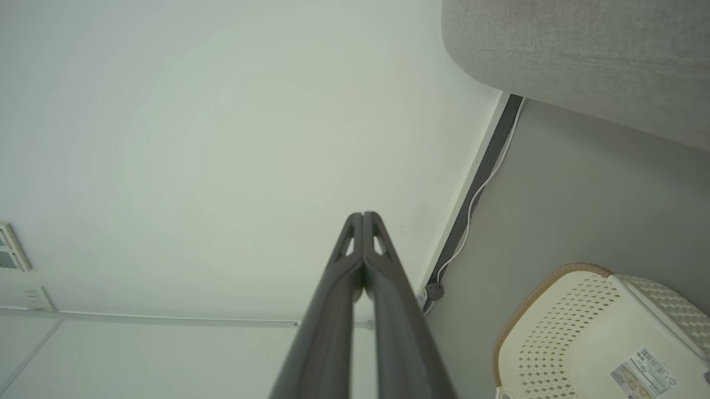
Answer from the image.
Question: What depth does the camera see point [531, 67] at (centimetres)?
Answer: 21.0

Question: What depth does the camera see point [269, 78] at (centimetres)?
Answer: 51.5

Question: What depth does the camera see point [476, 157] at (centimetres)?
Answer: 65.2

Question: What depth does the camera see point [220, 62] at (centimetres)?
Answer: 48.7

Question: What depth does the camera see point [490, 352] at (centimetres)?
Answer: 62.4

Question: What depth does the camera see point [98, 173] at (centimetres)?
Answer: 55.8

